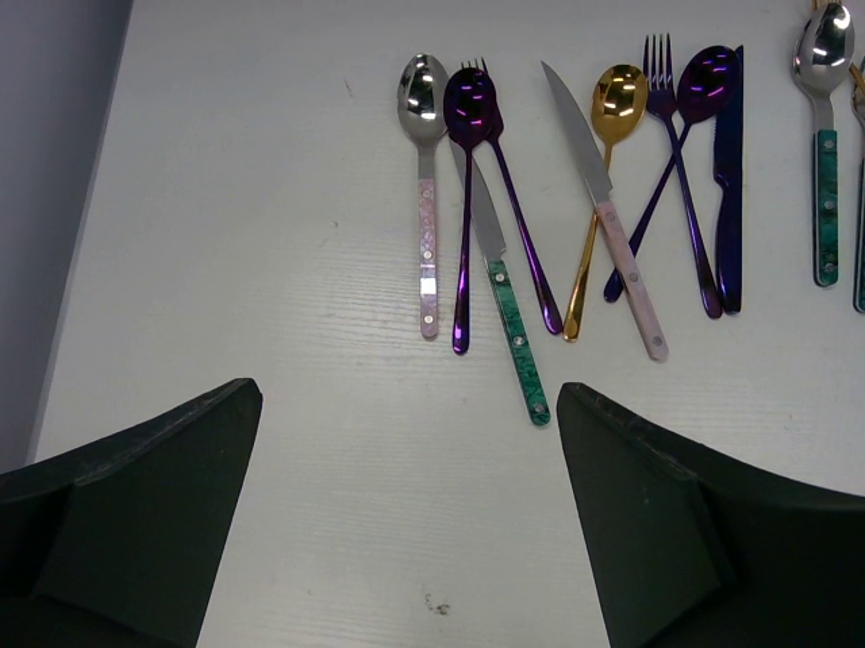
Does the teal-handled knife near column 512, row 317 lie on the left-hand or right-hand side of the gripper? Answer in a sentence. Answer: The teal-handled knife near column 512, row 317 lies to the gripper's right.
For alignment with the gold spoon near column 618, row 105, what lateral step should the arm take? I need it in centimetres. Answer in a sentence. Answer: The sideways correction needed to align the end effector with the gold spoon near column 618, row 105 is 13.9cm right.
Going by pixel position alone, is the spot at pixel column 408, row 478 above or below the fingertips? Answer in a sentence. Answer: In the shot, the spot at pixel column 408, row 478 is below the fingertips.
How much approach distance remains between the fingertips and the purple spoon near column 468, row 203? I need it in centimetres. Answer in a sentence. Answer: The forward distance from the fingertips along the tool axis to the purple spoon near column 468, row 203 is 23.1cm.
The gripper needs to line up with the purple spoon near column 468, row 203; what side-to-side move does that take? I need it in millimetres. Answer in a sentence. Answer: The lateral move that lines the hand up with the purple spoon near column 468, row 203 is 34mm right.
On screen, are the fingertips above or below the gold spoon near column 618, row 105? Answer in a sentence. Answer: The fingertips appear below the gold spoon near column 618, row 105 in the image.
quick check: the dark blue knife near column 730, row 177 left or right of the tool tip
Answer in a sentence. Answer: To center on the dark blue knife near column 730, row 177, the arm must translate right.
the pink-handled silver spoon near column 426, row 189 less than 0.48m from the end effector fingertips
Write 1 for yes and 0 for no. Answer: 1
